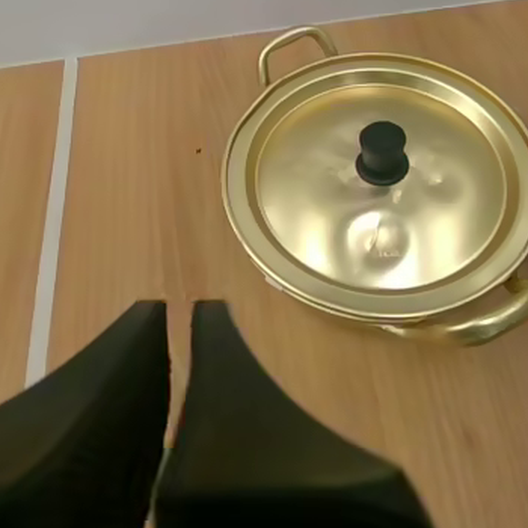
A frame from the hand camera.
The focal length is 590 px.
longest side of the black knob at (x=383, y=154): 3.4 centimeters.
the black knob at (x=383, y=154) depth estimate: 29.2 centimeters.
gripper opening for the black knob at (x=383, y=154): 2.2 centimeters.
